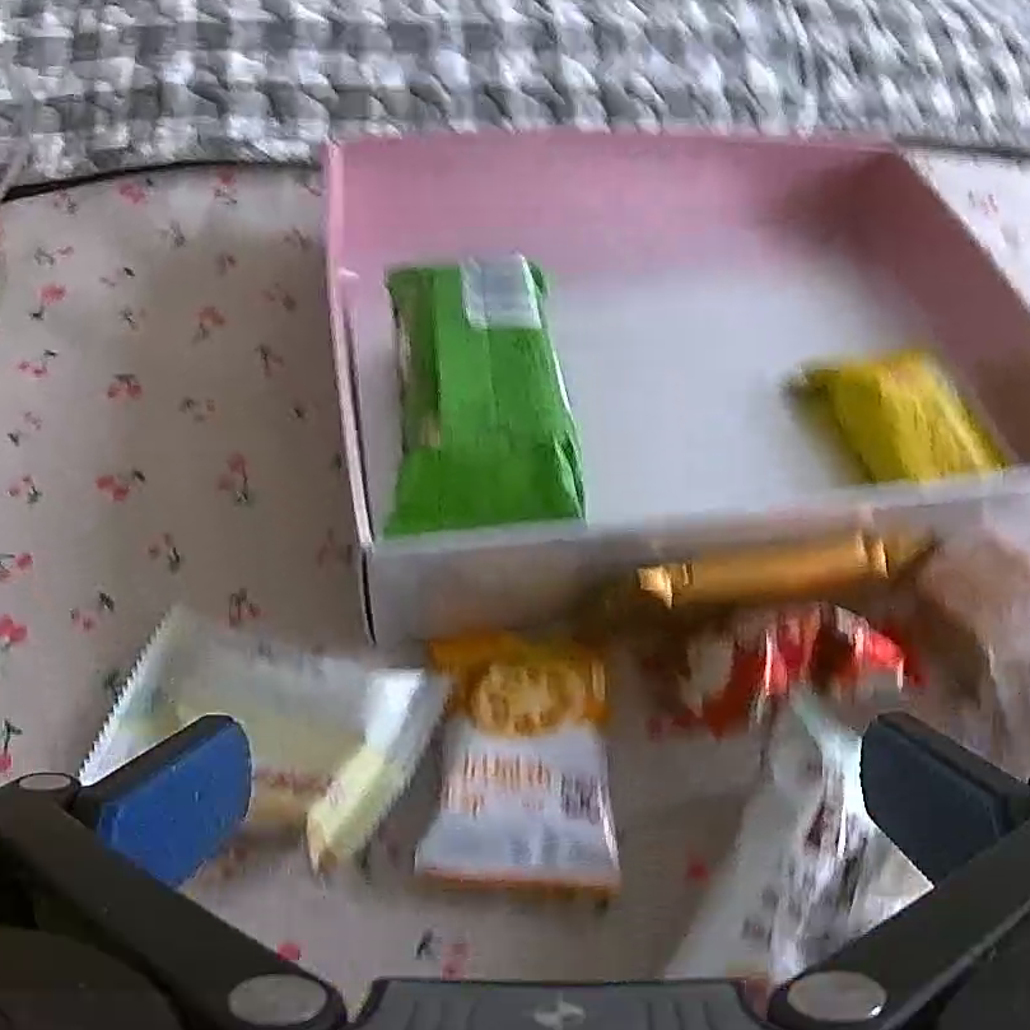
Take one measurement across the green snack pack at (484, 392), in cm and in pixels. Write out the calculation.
Physical size: about 4.5 cm
Edges: (402, 400), (562, 386)
Apparent size = sqrt((562 - 402)^2 + (400 - 386)^2) = 161 px
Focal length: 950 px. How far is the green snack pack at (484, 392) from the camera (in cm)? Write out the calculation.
Depth = focal length * physical size / apparent size = 950 * 4.5 / 161 = 26.6 cm
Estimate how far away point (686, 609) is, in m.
0.24
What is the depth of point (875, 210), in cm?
40.3
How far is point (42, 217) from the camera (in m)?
0.36
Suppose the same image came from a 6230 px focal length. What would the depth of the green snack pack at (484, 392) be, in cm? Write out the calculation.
Depth = focal length * physical size / apparent size = 6230 * 4.5 / 161 = 174.1 cm
